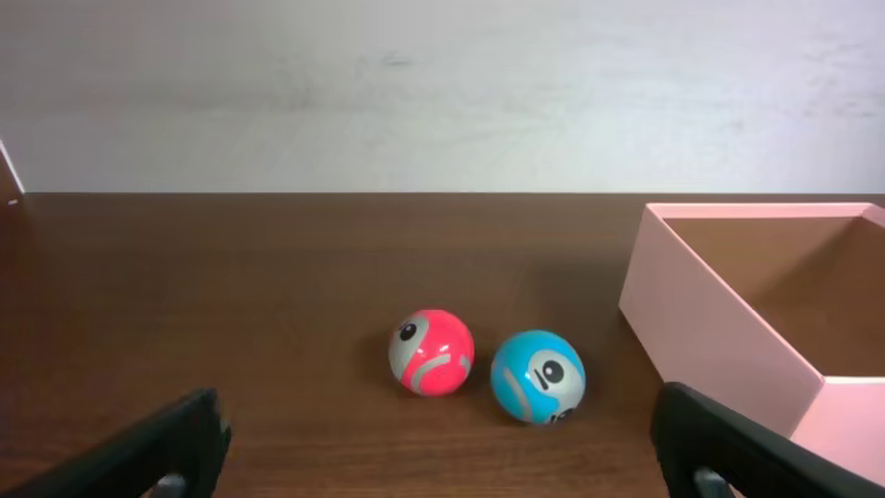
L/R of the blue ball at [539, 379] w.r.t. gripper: Right
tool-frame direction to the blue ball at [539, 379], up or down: Down
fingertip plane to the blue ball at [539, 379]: 0.134 m
